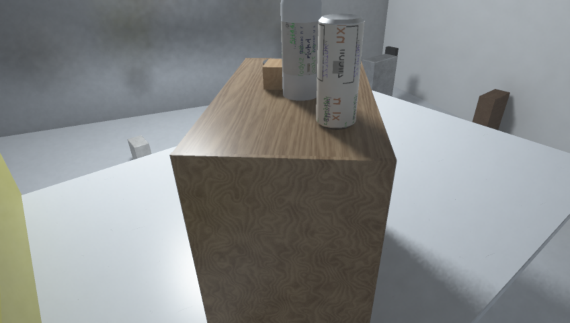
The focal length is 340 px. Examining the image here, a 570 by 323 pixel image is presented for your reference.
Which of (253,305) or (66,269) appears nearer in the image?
(253,305)

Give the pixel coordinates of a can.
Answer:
(339, 69)

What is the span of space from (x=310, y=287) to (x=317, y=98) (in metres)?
0.266

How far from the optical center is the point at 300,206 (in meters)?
0.416

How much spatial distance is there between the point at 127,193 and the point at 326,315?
0.744m

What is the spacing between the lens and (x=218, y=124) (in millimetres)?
468

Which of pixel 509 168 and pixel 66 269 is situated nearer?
pixel 66 269

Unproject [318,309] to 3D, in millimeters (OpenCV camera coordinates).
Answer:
(51, 221, 512)

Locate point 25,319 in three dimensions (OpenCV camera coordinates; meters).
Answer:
(-0.427, 0.259, 0.561)

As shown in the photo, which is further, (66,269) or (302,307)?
(66,269)

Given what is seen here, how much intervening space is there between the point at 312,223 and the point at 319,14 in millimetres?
295

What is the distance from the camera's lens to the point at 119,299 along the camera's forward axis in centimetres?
69.7

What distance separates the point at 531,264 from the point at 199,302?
1.949 metres

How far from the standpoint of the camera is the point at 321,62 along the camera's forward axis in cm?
41.0

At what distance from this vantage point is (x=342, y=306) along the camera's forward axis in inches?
19.82

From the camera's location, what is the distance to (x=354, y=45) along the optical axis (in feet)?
1.281

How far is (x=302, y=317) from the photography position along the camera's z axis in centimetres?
52.6

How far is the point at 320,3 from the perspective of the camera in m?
0.485

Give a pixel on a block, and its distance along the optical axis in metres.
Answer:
(273, 75), 0.575 metres
